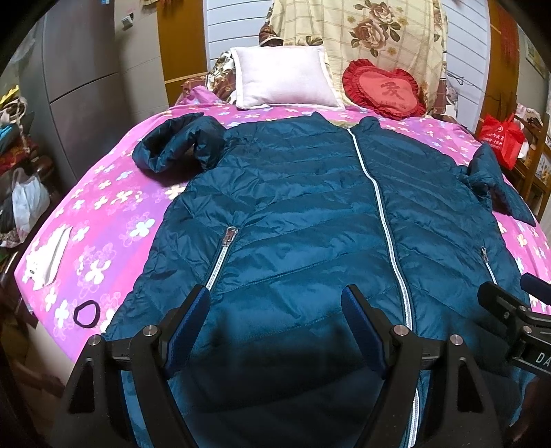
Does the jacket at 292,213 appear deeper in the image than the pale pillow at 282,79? Nope
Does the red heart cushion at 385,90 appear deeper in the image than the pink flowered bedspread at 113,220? Yep
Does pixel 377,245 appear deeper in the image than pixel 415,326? Yep
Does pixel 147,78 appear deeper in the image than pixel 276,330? Yep
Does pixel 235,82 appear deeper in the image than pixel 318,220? Yep
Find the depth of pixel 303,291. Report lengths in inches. 6.6
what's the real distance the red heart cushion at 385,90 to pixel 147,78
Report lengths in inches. 59.9
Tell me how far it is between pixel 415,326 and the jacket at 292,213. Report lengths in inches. 6.8
